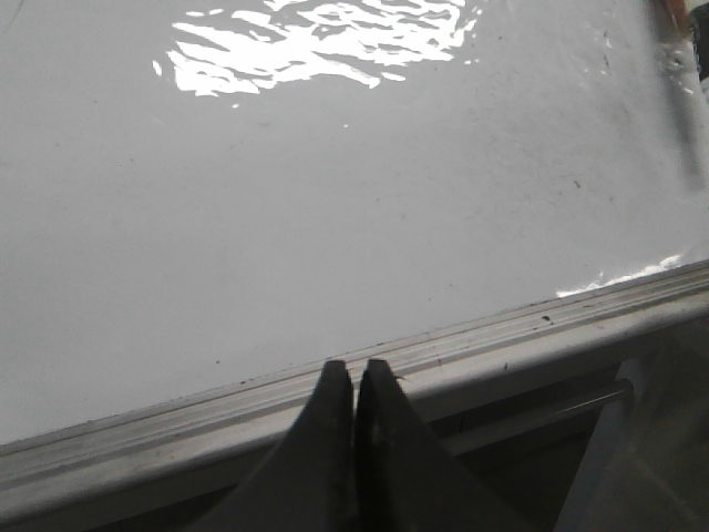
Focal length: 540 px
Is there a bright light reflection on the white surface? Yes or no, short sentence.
Yes, there's a bright reflection near the top.
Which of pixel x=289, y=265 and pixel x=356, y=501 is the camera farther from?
pixel x=289, y=265
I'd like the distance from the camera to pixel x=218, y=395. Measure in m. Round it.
0.16 m
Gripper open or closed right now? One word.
Closed
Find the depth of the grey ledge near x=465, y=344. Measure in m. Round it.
0.18 m
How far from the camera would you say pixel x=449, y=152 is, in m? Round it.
0.19 m
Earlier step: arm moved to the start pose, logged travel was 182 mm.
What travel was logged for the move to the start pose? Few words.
182 mm
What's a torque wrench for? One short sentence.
It tightens a fastener to a set torque.
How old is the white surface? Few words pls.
Can't tell from the photo.
